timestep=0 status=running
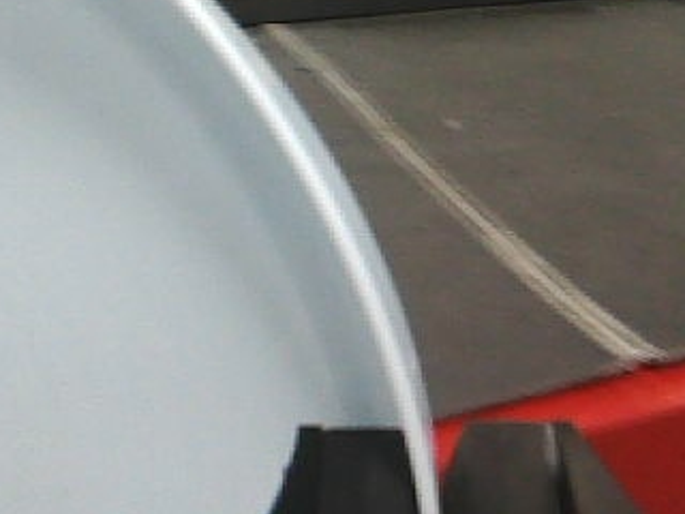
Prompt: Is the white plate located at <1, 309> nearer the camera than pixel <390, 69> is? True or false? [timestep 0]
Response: true

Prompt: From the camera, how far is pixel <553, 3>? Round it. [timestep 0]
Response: ~162 centimeters

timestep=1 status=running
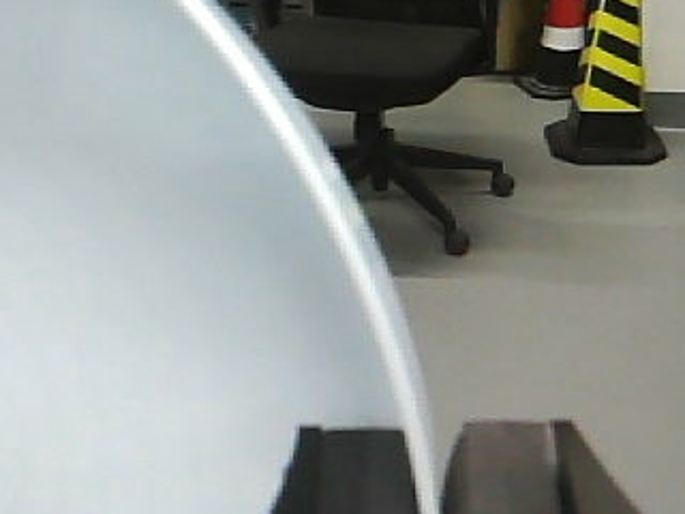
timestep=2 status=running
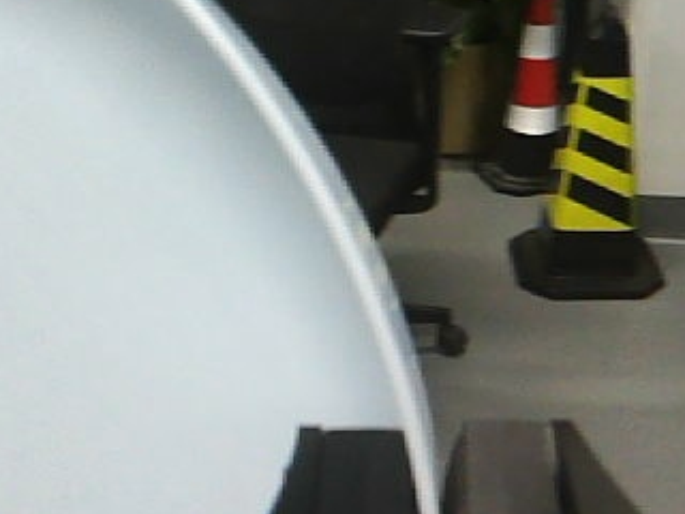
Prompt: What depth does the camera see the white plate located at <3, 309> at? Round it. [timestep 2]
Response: ~15 centimeters

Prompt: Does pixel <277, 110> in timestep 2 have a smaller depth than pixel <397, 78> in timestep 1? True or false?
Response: true

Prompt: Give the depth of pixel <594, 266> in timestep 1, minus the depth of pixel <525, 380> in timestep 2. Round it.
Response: 34 centimeters

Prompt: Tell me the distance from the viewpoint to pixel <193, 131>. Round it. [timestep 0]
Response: ~13 centimeters

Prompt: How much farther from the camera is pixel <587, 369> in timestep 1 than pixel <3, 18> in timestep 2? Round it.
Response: 185 centimeters

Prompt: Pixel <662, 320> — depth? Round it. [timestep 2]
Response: ~221 centimeters

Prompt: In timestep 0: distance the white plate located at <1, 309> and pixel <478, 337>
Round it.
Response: ~52 centimeters

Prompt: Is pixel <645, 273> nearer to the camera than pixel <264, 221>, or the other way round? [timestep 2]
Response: pixel <264, 221>

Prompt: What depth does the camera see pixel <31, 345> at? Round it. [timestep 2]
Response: ~15 centimeters

